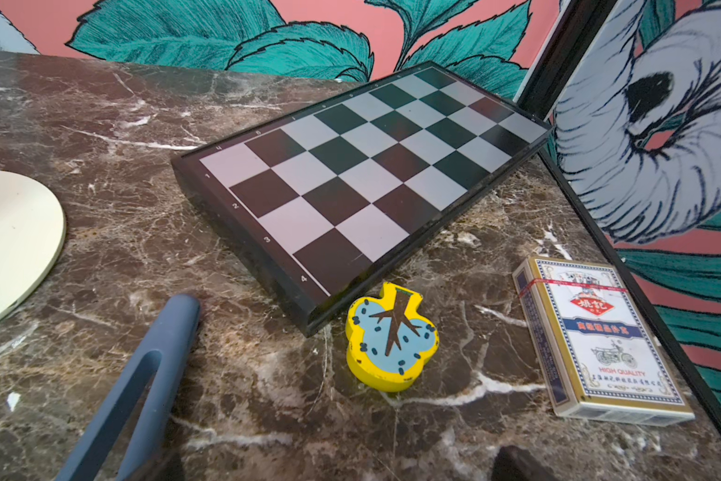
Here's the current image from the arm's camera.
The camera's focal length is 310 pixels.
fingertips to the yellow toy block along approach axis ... 2.9 inches
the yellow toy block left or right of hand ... right
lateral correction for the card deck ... right
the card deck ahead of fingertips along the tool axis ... 3.3 inches
